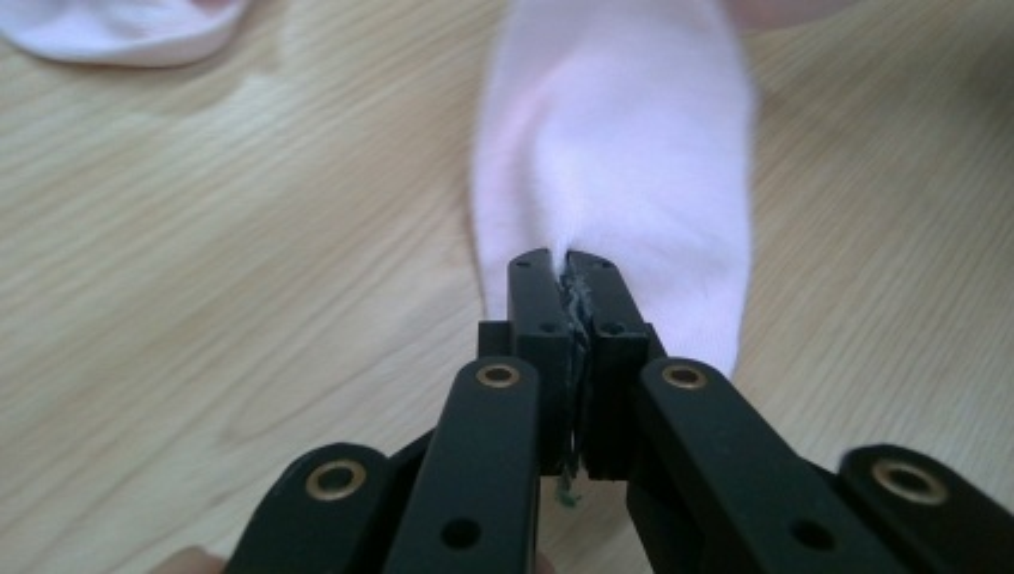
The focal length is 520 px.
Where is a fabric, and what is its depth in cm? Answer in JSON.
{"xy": [622, 144], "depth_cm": 13.5}
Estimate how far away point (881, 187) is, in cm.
14.6
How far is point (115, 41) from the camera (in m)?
0.14
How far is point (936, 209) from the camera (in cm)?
14.5
